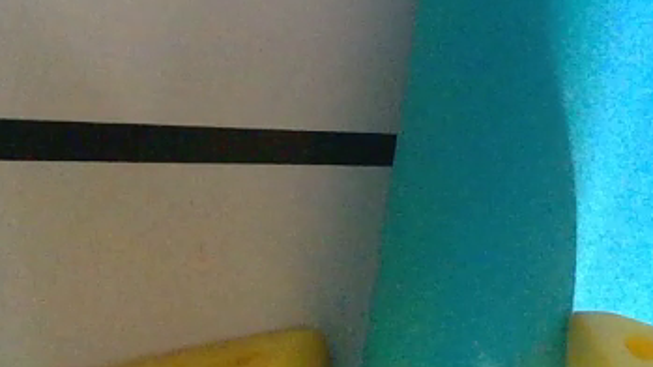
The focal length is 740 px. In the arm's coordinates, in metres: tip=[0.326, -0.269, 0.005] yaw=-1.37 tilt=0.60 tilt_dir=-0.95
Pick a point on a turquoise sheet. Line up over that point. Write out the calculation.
Turquoise sheet: at (565, 141)
Going straight down, the gripper lands at: (434, 345)
Error right in the image ≈ 0.014 m
Error up in the image ≈ 0.027 m
Image right, in the arm's axes = (cos(yaw), sin(yaw)) = (cos(-1.37), sin(-1.37)) = (0.199, -0.980)
Image up, in the arm's axes = (-sin(yaw), cos(yaw)) = (0.980, 0.199)
Move = error right * image right + error up * image up = 0.014 * (0.199, -0.980) + 0.027 * (0.980, 0.199) = (0.029, -0.008) m
Target = tip + move = (0.326, -0.269) + (0.029, -0.008) = (0.355, -0.277) m
Length of the move = sqrt(0.029^2 + (-0.008)^2) = 0.030 m
Already lined up (within 0.02 m)? 0.030 >= 0.02, so no
